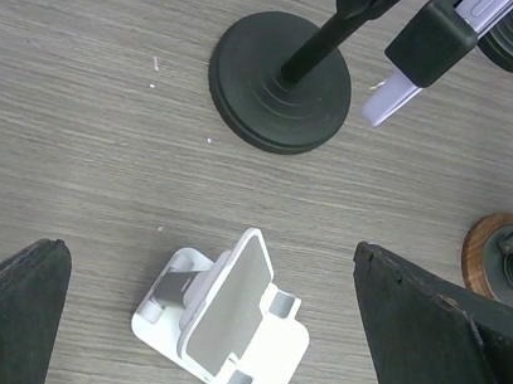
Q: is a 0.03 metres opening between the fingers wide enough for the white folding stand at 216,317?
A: No
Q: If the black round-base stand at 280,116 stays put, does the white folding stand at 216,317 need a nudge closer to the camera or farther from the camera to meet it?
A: Farther
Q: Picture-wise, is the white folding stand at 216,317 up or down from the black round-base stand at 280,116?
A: Down
